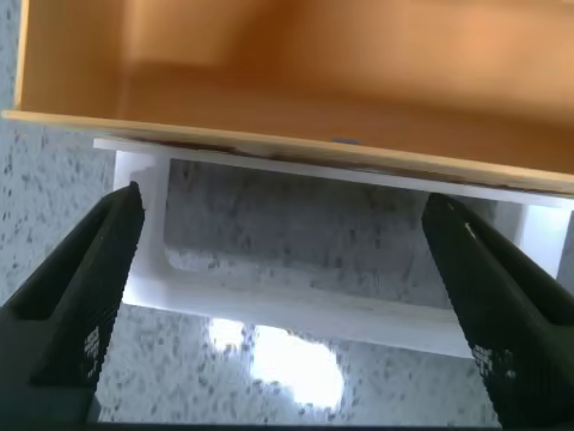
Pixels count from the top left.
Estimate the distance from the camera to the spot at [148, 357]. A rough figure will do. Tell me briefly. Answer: Close to 0.18 m.
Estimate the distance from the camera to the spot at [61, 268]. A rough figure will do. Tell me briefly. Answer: Close to 0.08 m.
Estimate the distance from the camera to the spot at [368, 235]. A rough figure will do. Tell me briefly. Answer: Close to 0.17 m.
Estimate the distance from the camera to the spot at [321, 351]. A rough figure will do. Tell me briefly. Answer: Close to 0.18 m.
